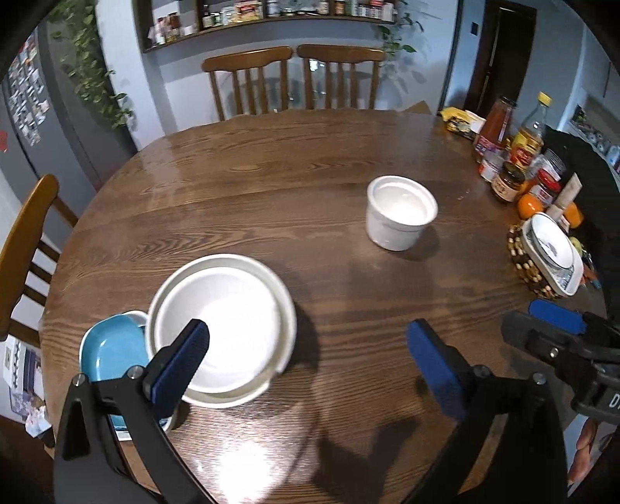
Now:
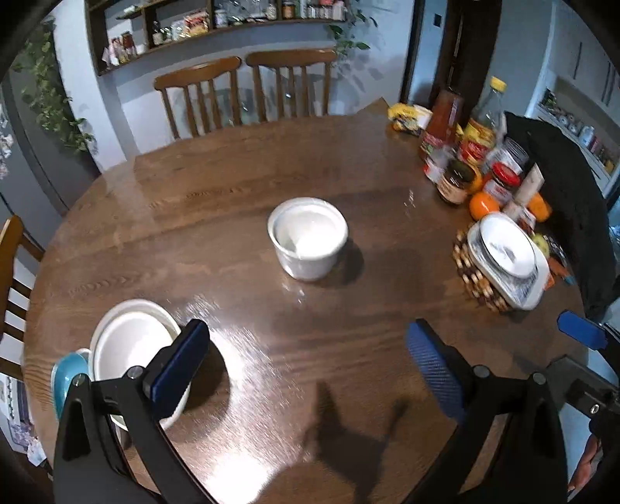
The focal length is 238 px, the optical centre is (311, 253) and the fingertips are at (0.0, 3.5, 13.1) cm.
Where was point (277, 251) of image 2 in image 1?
[370, 218]
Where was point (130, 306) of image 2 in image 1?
[208, 262]
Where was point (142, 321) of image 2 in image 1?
[223, 278]
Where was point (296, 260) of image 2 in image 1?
[392, 227]
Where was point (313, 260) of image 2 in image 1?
[408, 228]
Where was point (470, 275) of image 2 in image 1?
[522, 263]
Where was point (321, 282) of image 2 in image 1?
[403, 254]
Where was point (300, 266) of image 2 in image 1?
[393, 235]
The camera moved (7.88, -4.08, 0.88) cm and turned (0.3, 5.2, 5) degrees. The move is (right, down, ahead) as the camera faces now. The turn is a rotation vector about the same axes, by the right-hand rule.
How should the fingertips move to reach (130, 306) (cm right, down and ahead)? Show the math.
Match in image 1: (208, 262)
Lens distortion: too large to triangulate
Estimated depth ≈ 19.6 cm
Right of the camera ≈ -19.3 cm
Down from the camera ≈ 5.7 cm
Offset = (right, down, depth) - fingertips = (-19.3, 5.7, 19.6) - (0.0, 3.5, 13.1) = (-19.3, 2.2, 6.5) cm
Between the fingers? no
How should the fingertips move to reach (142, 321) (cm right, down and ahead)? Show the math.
Match in image 1: (223, 278)
Lens distortion: too large to triangulate
Estimated depth ≈ 19.4 cm
Right of the camera ≈ -17.5 cm
Down from the camera ≈ 7.1 cm
Offset = (right, down, depth) - fingertips = (-17.5, 7.1, 19.4) - (0.0, 3.5, 13.1) = (-17.5, 3.6, 6.3) cm
Between the fingers? no
